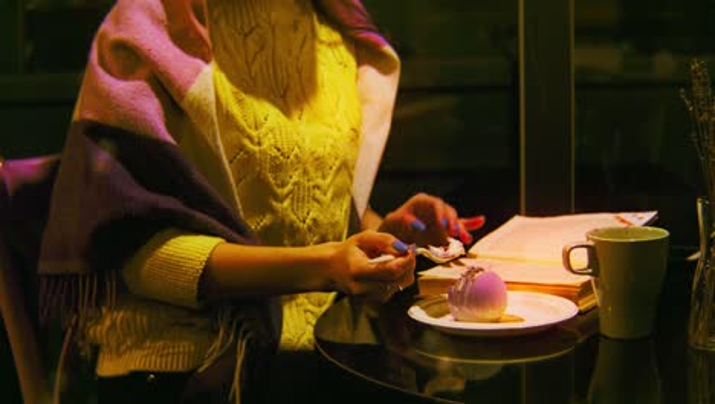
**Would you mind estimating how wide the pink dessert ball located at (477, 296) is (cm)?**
5.6 cm

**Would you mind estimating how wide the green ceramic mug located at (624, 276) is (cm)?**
10.3 cm

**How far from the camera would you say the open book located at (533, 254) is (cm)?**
160.1 cm

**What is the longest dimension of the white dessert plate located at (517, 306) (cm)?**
16.1 cm

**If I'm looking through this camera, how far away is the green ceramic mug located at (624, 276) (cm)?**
136.6 cm

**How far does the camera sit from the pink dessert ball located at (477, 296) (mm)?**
1384 mm

